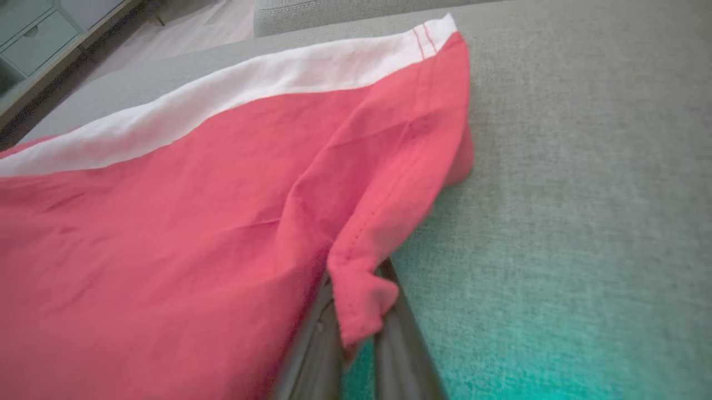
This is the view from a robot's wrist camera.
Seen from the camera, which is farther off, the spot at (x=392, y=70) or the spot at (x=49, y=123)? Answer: Probably the spot at (x=49, y=123).
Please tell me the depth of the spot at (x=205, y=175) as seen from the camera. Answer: The depth is 12.2 centimetres.
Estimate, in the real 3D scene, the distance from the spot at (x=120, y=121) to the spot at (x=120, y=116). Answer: About 0.4 centimetres apart.
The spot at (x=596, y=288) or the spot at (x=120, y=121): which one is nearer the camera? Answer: The spot at (x=596, y=288) is closer.
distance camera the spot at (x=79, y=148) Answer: The camera is 14.7 centimetres from the spot at (x=79, y=148).
